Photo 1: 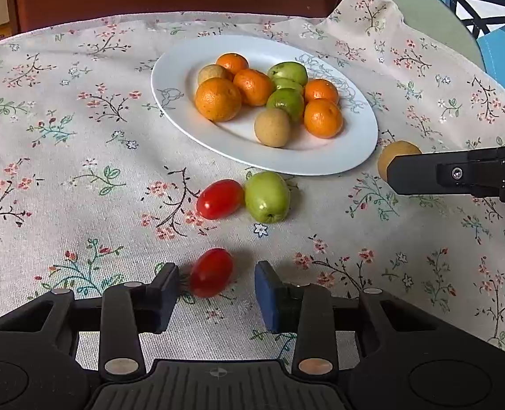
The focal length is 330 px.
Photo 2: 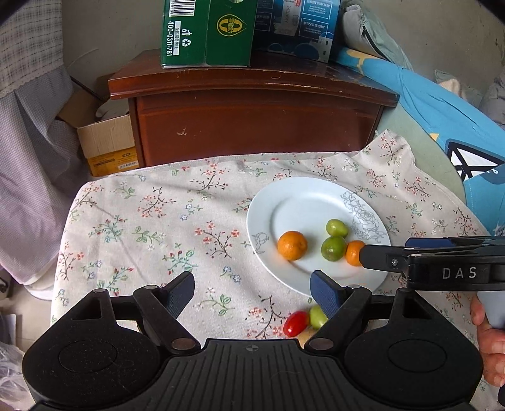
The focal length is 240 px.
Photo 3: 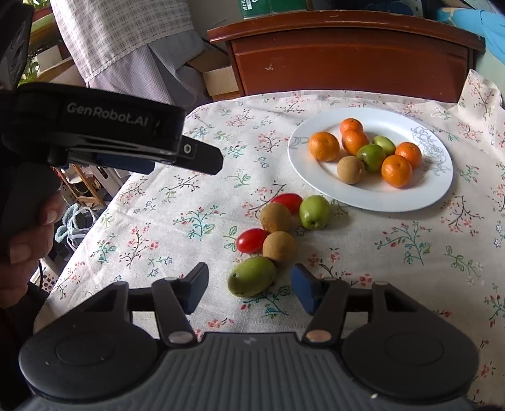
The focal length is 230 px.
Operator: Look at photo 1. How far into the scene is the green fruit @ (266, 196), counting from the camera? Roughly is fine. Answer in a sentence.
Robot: I'd estimate 7 inches.
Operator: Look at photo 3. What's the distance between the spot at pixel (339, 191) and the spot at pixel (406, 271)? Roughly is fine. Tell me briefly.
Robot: 4 inches
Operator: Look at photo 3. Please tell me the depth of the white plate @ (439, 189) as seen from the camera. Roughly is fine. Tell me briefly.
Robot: About 7 inches.
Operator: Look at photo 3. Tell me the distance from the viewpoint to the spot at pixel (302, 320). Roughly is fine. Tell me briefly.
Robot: Depth: 6 inches.
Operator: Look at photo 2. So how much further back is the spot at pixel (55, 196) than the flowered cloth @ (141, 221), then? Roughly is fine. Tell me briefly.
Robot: 2 inches more distance.
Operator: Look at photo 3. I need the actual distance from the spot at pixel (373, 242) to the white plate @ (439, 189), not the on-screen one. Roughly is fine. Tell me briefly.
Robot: About 4 inches.
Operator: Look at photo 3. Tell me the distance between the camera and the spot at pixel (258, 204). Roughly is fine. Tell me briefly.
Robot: Maybe 9 inches.
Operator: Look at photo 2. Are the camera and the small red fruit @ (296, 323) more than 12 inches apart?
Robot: No.
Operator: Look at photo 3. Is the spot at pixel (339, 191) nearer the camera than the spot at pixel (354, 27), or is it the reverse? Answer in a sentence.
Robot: The spot at pixel (339, 191) sits closer.
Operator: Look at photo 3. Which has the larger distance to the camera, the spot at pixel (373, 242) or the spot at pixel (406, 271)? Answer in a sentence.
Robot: The spot at pixel (373, 242) is the farther one.
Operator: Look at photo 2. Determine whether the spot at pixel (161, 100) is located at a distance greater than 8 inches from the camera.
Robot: Yes.
